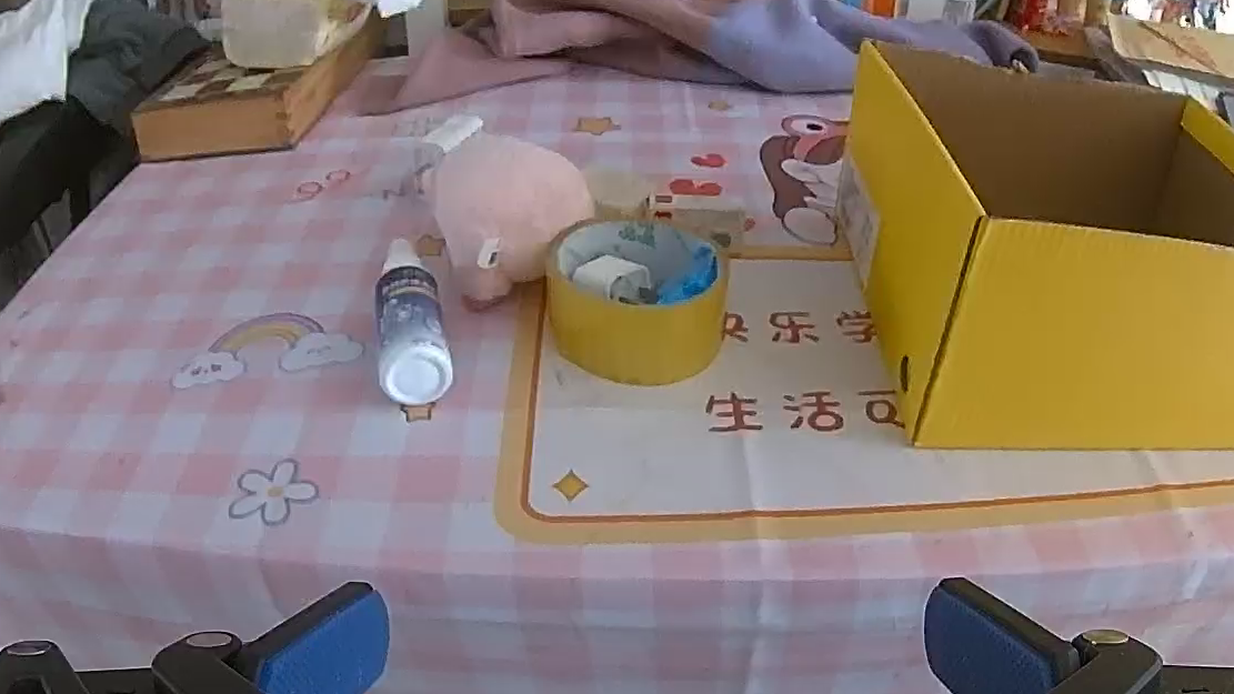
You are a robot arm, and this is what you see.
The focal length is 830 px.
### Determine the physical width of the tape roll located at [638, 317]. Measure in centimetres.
approx. 8.4cm

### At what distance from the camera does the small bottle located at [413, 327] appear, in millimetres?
approx. 358mm

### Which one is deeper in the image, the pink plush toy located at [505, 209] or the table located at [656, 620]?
the pink plush toy

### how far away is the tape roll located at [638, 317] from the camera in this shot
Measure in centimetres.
approx. 36.3cm

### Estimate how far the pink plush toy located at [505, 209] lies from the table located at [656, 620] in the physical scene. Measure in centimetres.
approx. 20.4cm

